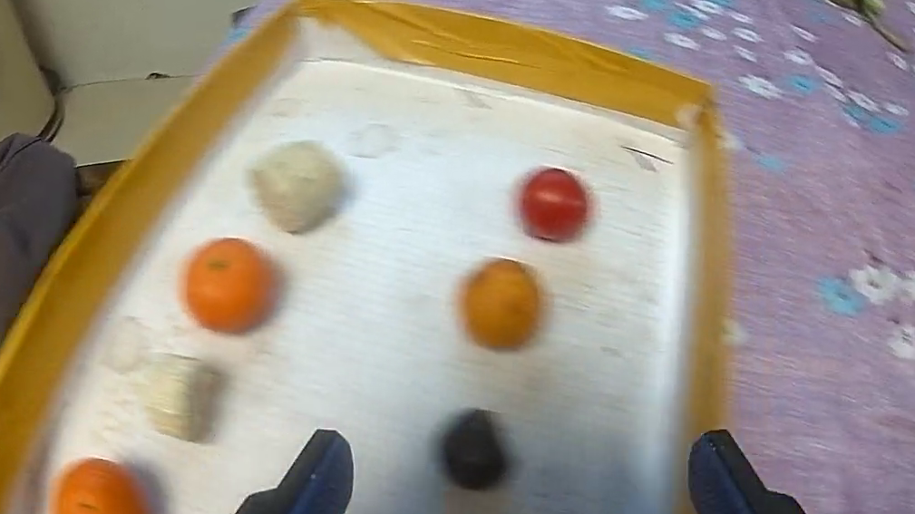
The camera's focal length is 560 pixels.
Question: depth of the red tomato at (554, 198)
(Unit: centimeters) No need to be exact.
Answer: The depth is 22 cm.

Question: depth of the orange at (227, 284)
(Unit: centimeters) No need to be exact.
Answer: The depth is 17 cm.

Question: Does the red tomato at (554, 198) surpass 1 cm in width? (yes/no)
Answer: Yes

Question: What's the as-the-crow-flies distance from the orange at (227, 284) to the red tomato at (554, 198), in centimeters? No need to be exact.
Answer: ~13 cm

